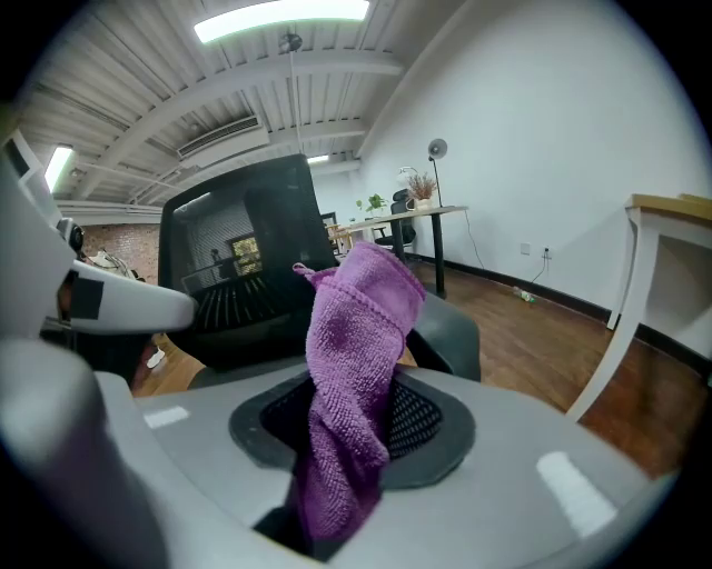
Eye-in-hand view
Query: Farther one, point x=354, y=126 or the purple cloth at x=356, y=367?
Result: point x=354, y=126
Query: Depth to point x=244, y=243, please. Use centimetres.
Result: 36.2 centimetres
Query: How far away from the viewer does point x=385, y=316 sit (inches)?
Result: 3.2 inches
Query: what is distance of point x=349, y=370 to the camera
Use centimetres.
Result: 7.3 centimetres
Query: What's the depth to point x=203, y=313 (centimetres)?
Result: 32.9 centimetres
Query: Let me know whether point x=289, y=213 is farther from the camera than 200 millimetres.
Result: yep
